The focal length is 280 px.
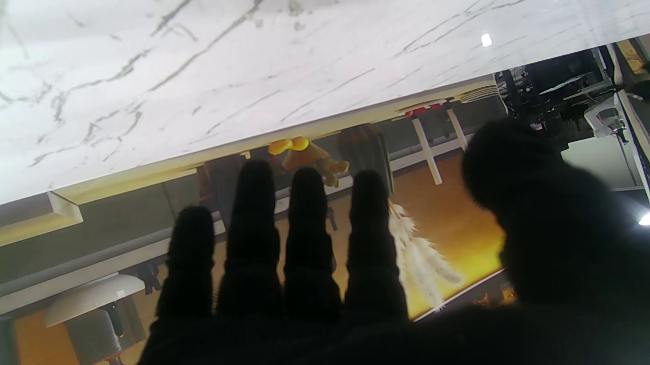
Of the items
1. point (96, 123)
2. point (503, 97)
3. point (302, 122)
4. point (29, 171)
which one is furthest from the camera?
point (503, 97)

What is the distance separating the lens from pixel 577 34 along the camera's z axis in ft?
1.12

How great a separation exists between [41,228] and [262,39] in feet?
1.81

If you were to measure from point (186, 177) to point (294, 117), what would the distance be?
0.34m

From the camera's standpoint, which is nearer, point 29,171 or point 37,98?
point 37,98

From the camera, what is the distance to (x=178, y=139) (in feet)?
0.91

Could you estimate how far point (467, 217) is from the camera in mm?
755

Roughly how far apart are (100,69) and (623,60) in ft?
4.26

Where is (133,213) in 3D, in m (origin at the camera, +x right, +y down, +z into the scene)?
(-0.349, 0.058, 0.528)

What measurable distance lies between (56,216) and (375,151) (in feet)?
2.13

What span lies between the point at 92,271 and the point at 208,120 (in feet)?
1.44

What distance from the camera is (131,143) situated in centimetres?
24.9

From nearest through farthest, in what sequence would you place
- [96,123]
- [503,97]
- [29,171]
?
[96,123]
[29,171]
[503,97]

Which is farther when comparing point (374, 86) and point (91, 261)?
point (91, 261)

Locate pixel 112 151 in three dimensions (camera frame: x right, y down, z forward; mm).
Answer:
(-188, -29, 255)

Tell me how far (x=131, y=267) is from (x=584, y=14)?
0.75 m

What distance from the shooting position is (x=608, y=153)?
2337 millimetres

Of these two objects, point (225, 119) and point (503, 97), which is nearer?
point (225, 119)

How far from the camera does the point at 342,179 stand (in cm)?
67.1

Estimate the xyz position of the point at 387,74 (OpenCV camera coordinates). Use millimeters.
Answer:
(74, -113, 287)

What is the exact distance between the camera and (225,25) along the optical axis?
143 millimetres

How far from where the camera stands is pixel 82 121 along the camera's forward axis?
0.619 feet

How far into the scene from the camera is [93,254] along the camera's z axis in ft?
1.63
